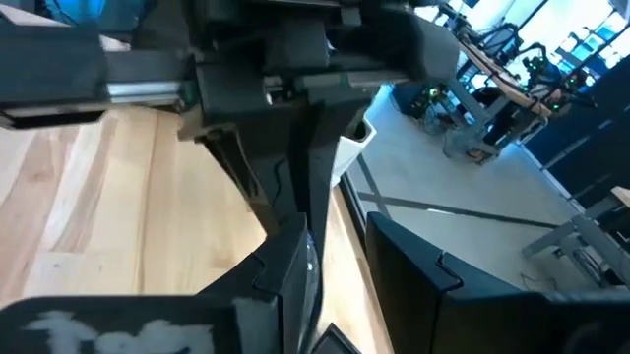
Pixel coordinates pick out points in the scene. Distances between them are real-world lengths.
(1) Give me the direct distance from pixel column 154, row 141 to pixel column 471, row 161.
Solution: 3681 millimetres.
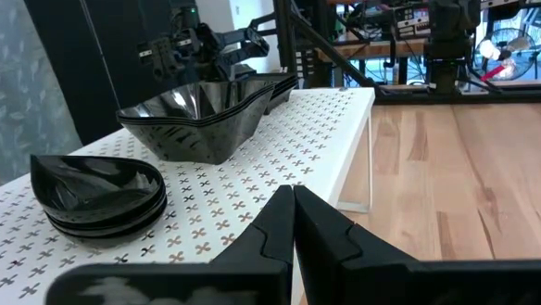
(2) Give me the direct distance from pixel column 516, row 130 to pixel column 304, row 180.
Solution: 537 millimetres.
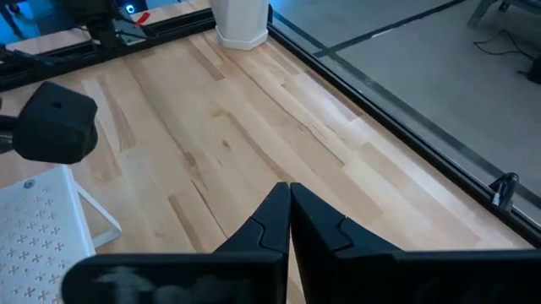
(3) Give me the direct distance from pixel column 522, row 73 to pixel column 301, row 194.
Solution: 2865 millimetres.
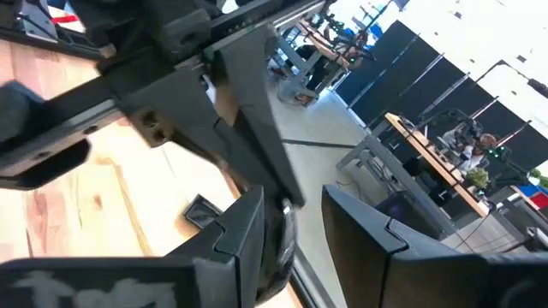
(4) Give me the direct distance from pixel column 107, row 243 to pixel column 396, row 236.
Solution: 416 millimetres.
